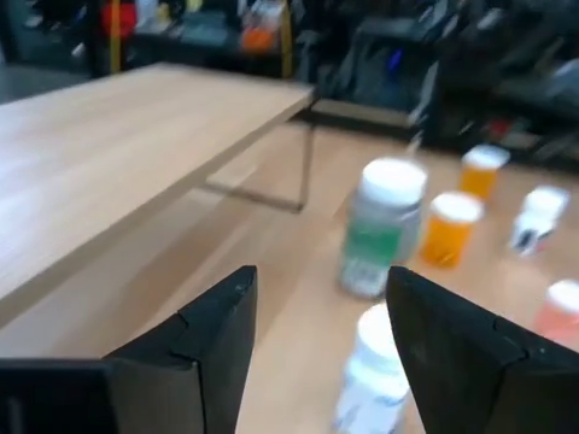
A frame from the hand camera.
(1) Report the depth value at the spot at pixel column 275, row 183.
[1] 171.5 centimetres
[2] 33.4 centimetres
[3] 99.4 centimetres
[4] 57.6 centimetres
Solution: [4] 57.6 centimetres
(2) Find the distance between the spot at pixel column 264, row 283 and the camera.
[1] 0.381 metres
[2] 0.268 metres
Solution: [1] 0.381 metres
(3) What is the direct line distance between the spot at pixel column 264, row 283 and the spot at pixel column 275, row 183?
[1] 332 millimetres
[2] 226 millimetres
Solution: [2] 226 millimetres
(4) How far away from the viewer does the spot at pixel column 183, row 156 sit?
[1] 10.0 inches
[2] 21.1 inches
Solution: [1] 10.0 inches
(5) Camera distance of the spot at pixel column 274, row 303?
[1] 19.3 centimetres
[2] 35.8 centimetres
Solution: [2] 35.8 centimetres
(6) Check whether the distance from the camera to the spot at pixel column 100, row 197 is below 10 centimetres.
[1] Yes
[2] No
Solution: [2] No
